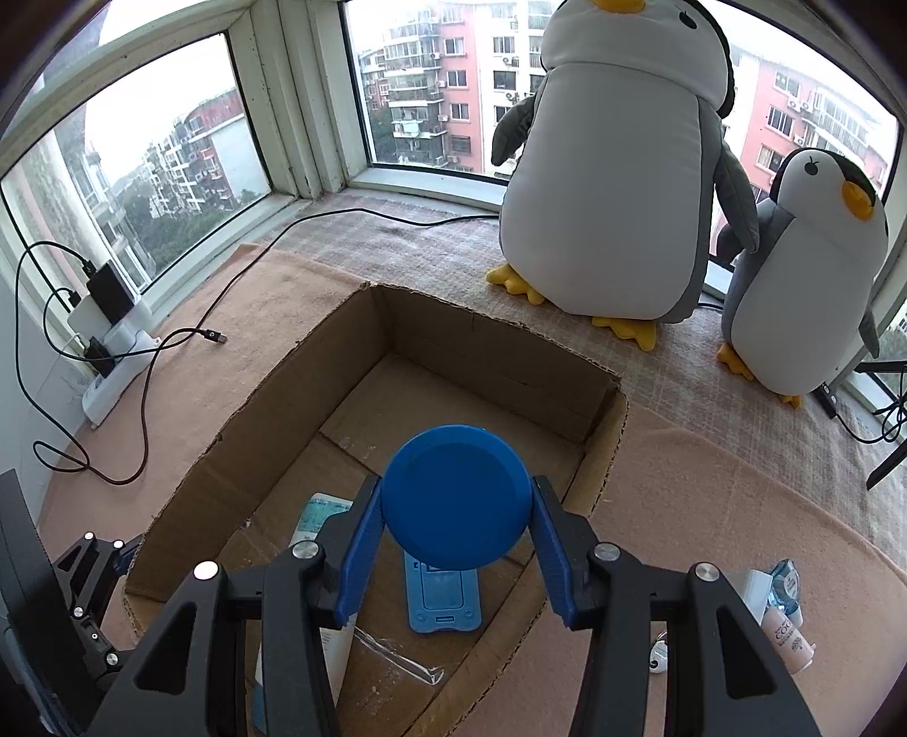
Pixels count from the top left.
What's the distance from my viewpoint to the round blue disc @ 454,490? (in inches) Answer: 4.1 inches
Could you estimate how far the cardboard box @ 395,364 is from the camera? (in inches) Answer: 9.5 inches
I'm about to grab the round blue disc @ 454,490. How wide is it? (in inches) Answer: 1.9 inches
